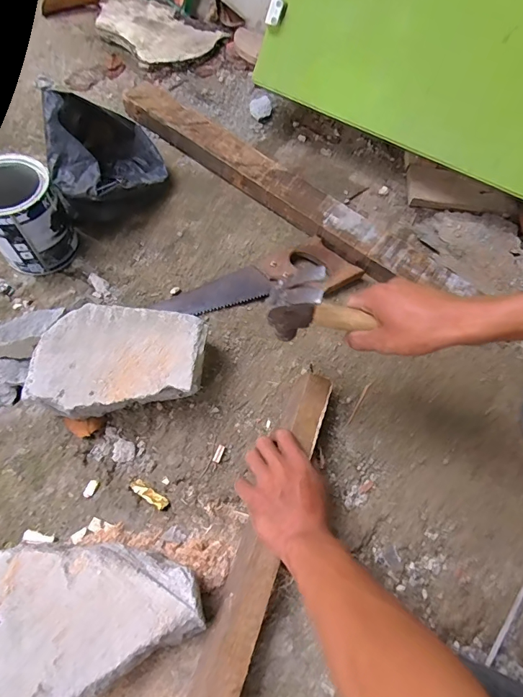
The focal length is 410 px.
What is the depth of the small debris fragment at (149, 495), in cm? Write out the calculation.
Edge pixels: (130, 483), (168, 508)
Physical size: about 5.6 cm
Size in pixels = sqrt((168 - 130)^2 + (508 - 483)^2) = 45 px
Depth = focal length * physical size / size in pixels = 410 * 5.6 / 45 = 51.0 cm
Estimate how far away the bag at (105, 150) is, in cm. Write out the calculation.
Edge pixels: (47, 162), (165, 162)
Physical size: about 18.8 cm
Size in pixels = 165 - 47 = 118 px
Depth = focal length * physical size / size in pixels = 410 * 18.8 / 118 = 65.3 cm
